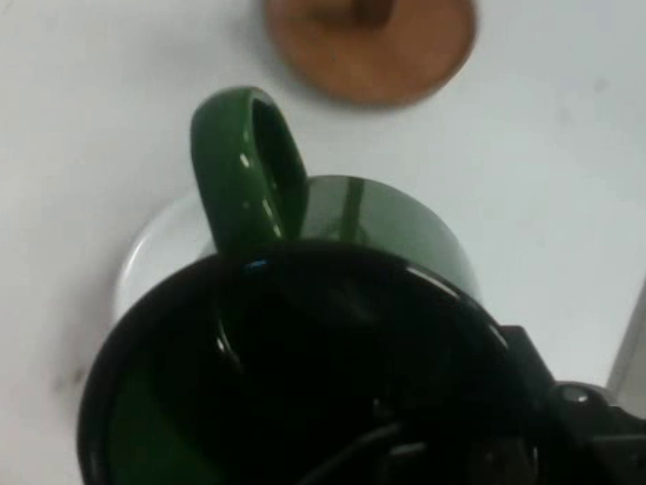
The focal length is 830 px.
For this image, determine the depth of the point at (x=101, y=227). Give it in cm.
50.6 centimeters
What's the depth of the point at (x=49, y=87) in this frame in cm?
53.6 centimeters
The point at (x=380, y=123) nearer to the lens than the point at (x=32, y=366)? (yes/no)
no
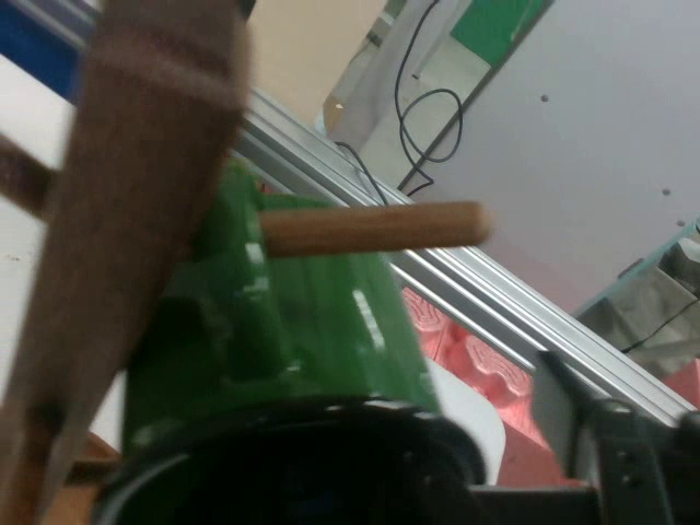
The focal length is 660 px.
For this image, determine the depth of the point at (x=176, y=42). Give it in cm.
9.4 centimeters
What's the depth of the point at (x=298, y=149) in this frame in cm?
68.2 centimeters
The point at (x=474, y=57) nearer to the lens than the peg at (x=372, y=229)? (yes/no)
no
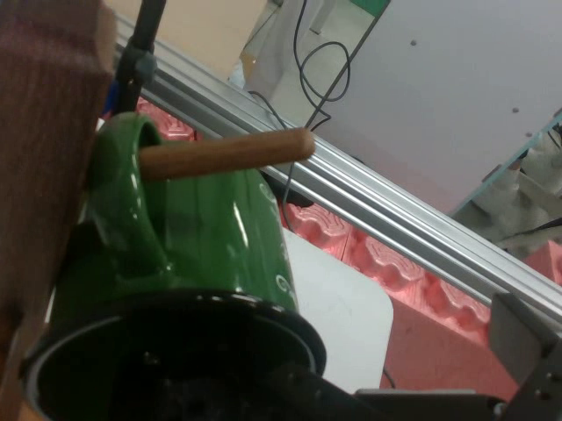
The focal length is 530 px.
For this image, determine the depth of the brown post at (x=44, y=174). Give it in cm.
12.8 centimeters
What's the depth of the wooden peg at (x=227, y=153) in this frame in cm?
13.7 centimeters
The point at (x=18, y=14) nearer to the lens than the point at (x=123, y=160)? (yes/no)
yes
